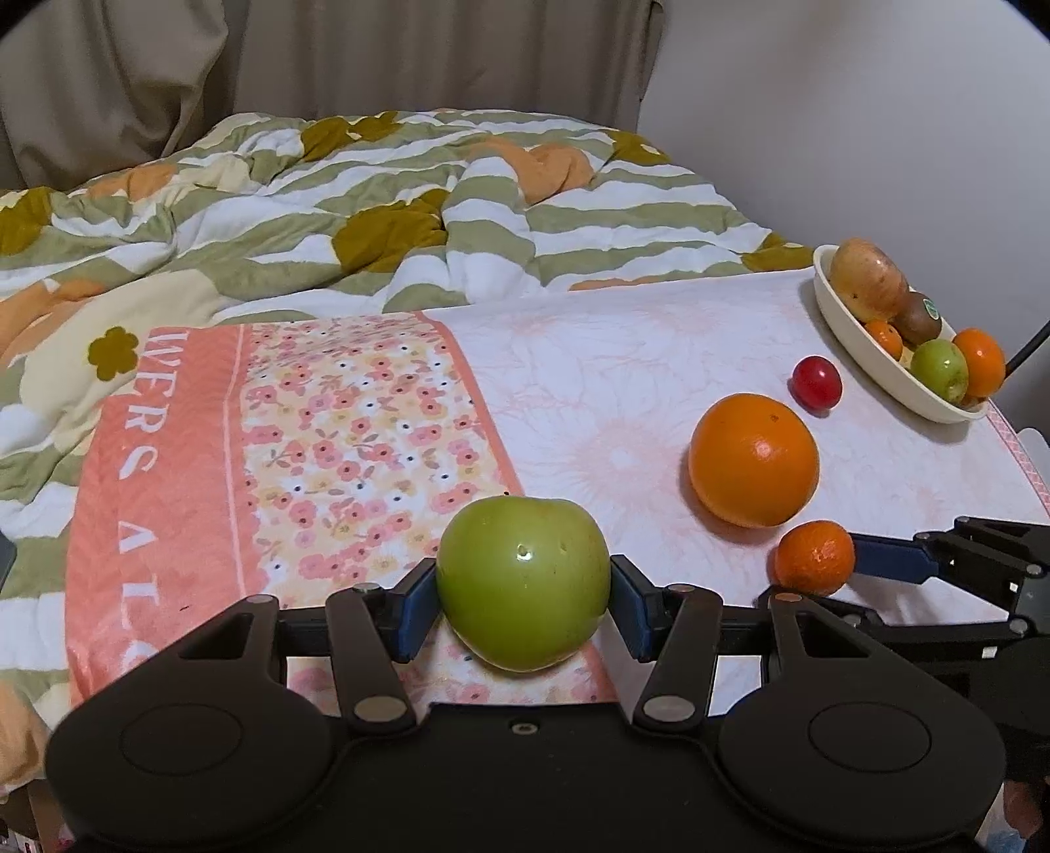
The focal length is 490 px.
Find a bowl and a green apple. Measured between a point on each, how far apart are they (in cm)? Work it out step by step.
Bowl: pixel (877, 362), depth ≈ 26.8 cm
Green apple: pixel (523, 567), depth ≈ 12.2 cm
Gap in the image plane ≈ 25.7 cm
Depth gap = 26.8 - 12.2 = 14.6 cm
Straight-line distance = sqrt(gap in the image plane^2 + depth gap^2) = sqrt(25.7^2 + 14.6^2) = 29.6 cm
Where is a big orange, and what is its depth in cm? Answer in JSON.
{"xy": [753, 454], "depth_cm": 17.4}
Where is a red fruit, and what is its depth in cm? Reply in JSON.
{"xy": [814, 380], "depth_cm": 24.6}
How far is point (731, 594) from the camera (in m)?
0.184
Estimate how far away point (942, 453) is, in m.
0.267
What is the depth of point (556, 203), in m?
0.736
